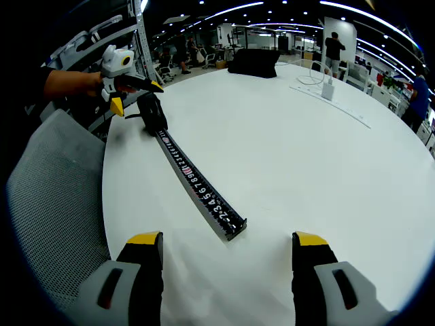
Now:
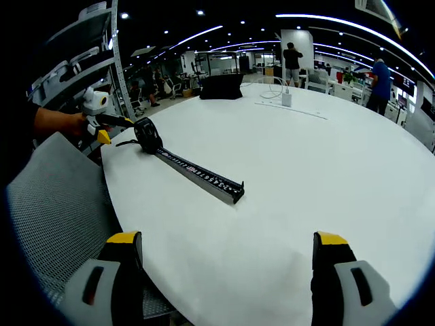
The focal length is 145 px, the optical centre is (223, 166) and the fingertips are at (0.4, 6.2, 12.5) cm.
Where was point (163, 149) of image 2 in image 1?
[166, 131]
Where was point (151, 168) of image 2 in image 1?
[149, 153]
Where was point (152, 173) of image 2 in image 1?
[147, 163]
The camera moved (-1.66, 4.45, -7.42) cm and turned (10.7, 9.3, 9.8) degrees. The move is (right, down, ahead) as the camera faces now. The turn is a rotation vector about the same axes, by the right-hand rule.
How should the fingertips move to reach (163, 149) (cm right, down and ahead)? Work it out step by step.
Match in image 1: (166, 131)
Lens distortion: small
With the camera's turn undone = (166, 131) rotated by (-10.7, -9.3, -9.8) degrees = (135, 170)
Disparity in x = 135 - 163 = -28 px
Pixels from centre = 135 - 223 = -88 px
Depth = (focal length * move right - pixels from centre * move ahead) / disparity = (145 * (-1.66) - (-88) * (-7.42)) / (-28) = (-240.7 - 652.96) / (-28) = -893.66 / (-28) = 31.9 cm
Right of the camera ~ -14.1 cm
Down from the camera ~ -4.2 cm
From the fingertips = (right, down, depth) - fingertips = (-14.1, -4.2, 31.9) - (0.4, 6.2, 12.5) = (-14.5, -10.4, 19.4) cm
Between the fingers? no
